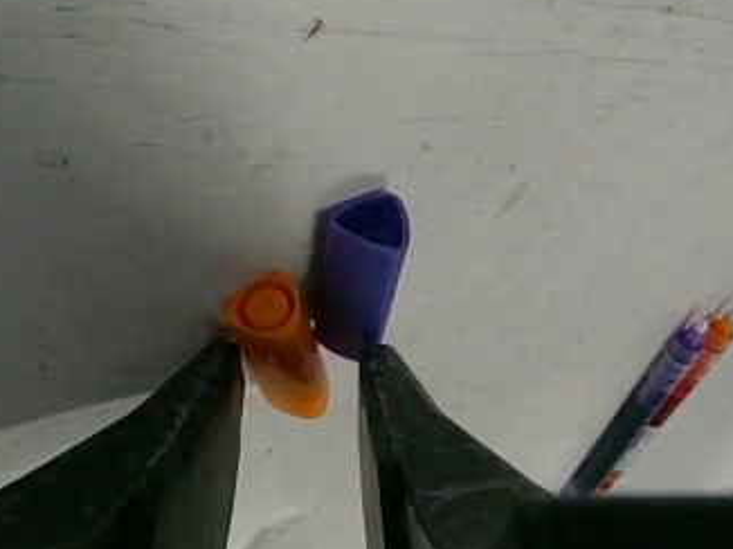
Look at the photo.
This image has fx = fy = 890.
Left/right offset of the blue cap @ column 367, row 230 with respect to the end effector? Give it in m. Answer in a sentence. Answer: The left/right gap between the gripper fingers and the blue cap @ column 367, row 230 measures 0.012 metres right.
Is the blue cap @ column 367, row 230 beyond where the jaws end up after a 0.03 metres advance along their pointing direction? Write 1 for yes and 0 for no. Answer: 0
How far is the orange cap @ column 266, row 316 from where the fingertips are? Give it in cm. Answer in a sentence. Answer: Measured at the fingertips, my distance to the orange cap @ column 266, row 316 is 1.4 centimetres.
